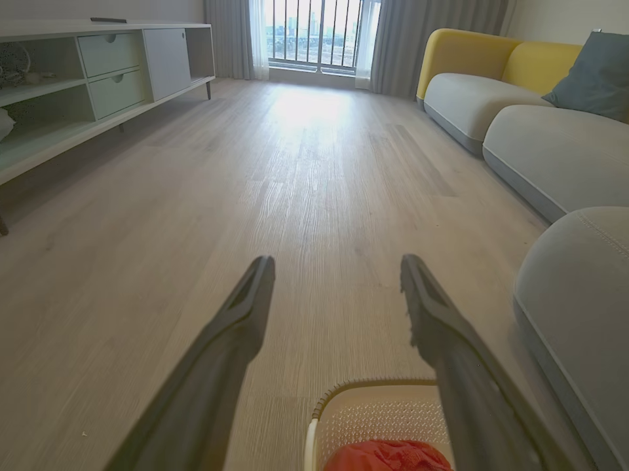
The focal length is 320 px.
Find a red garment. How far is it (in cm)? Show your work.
Position in the image: (371, 452)
Edges: (332, 455), (443, 455)
Apparent size = 443 − 332 = 111 px
True size ≈ 17.2 cm
Depth = focal length × true size / apparent size = 320 × 17.2 / 111 = 49.6 cm
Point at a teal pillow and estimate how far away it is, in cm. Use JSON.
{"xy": [601, 87], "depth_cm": 145.7}
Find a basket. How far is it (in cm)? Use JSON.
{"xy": [371, 409], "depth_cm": 48.0}
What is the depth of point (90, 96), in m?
1.119
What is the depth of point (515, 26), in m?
2.902
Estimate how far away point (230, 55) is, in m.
3.067
